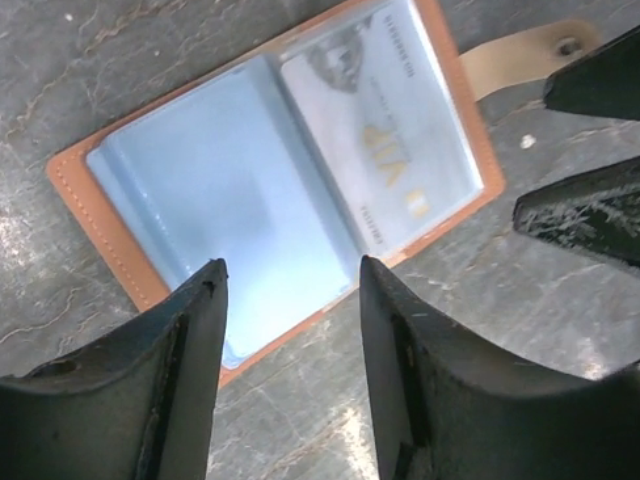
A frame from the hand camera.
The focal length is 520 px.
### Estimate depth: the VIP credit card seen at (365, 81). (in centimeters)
Roughly 19.5 centimeters.

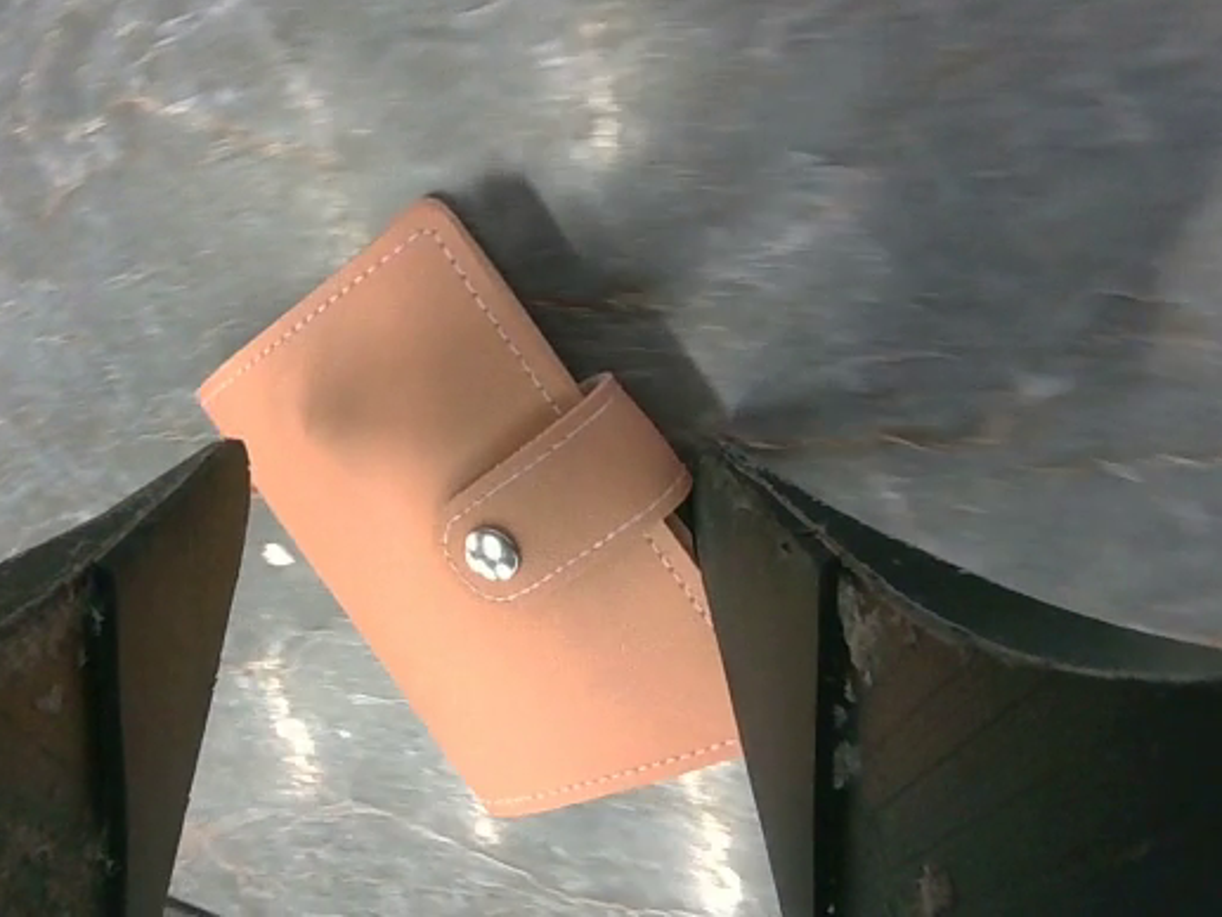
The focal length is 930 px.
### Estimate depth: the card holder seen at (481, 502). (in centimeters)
Roughly 14.8 centimeters.

